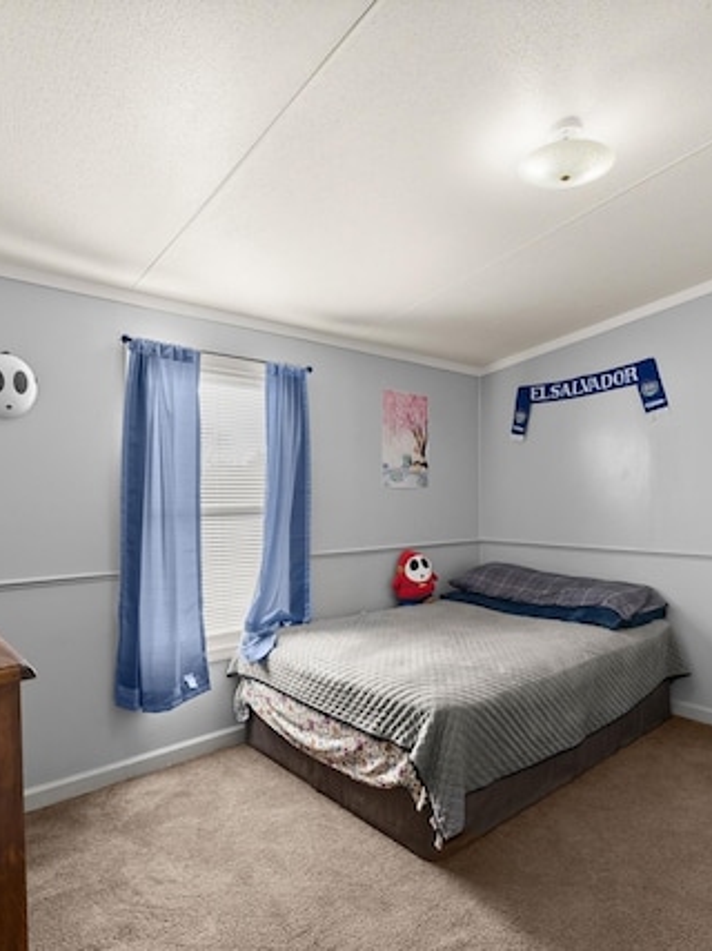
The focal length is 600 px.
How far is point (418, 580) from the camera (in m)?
3.99
